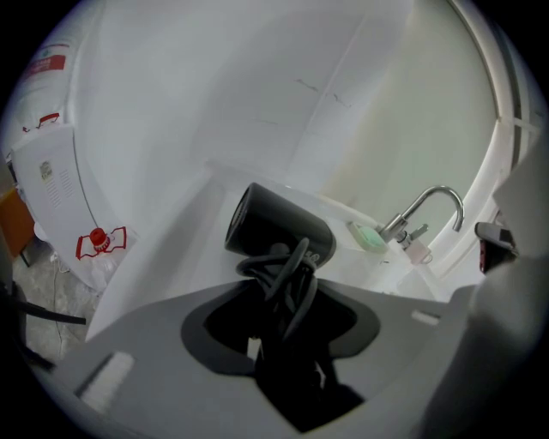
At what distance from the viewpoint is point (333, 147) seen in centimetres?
23.4

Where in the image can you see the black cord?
(286, 275)

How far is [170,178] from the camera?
245 mm

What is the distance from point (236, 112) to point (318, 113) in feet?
0.505

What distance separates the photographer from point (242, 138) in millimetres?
224

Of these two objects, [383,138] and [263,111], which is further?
[383,138]

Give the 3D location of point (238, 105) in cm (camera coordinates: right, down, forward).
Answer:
(-7.0, -20.8, 18.8)

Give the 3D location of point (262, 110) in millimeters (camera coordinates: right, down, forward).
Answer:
(-24, -200, 195)

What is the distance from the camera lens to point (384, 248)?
28.1 centimetres

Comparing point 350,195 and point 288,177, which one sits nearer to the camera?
point 288,177

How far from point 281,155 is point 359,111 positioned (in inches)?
7.42

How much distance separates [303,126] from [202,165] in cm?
21.0

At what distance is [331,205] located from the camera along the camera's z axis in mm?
291

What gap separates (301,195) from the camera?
0.274 metres

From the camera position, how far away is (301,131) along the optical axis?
21.8 centimetres

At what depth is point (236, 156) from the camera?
243 mm

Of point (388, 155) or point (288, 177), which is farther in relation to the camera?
point (388, 155)

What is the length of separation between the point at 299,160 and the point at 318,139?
0.189 feet
